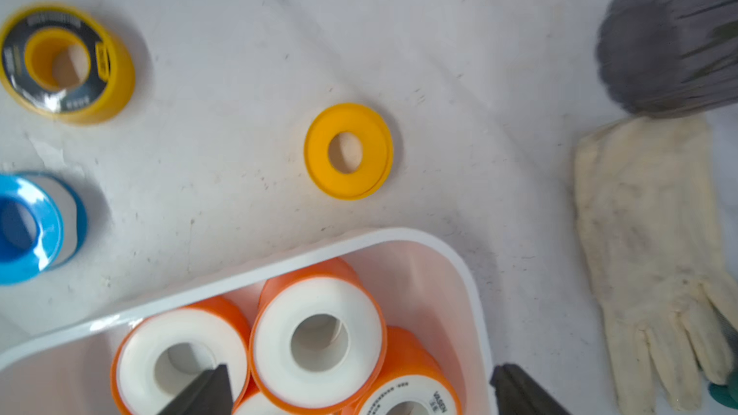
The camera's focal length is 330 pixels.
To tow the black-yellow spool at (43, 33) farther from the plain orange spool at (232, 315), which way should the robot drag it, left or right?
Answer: left
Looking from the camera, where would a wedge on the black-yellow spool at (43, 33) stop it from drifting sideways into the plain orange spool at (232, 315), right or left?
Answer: right
